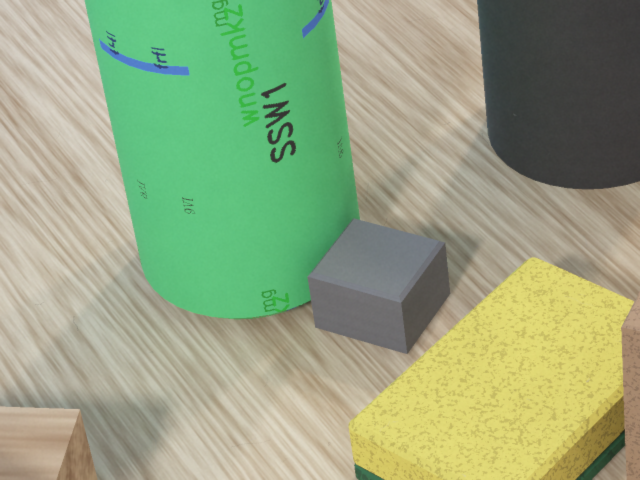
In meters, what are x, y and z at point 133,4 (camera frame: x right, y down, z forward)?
(-0.056, -0.070, 0.675)

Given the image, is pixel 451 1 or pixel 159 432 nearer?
pixel 159 432

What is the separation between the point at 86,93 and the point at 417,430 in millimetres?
253

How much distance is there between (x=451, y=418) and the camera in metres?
0.677

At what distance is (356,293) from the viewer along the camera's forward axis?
2.389 feet

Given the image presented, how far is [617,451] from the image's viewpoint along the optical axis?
69.1 cm

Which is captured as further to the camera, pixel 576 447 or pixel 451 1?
pixel 451 1

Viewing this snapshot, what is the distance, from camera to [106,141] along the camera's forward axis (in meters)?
0.843

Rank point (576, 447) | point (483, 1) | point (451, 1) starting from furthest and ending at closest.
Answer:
point (451, 1)
point (483, 1)
point (576, 447)

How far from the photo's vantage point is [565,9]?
0.743 metres

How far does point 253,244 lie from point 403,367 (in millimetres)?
63

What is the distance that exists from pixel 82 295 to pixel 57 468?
14.1 centimetres

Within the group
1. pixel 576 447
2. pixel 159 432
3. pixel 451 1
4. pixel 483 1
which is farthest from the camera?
pixel 451 1

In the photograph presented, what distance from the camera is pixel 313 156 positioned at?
2.368 feet

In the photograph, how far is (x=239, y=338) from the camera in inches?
29.59

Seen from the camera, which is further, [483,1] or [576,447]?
[483,1]

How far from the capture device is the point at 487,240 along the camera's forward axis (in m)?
0.775

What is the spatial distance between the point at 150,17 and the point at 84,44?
22.2 centimetres

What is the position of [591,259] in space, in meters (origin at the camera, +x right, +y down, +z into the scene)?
(0.091, 0.007, 0.762)

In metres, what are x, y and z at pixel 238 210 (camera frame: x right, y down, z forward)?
(-0.026, -0.009, 0.721)

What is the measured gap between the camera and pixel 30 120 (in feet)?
2.816

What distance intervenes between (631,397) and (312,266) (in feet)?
0.467

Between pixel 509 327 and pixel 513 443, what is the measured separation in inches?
1.98
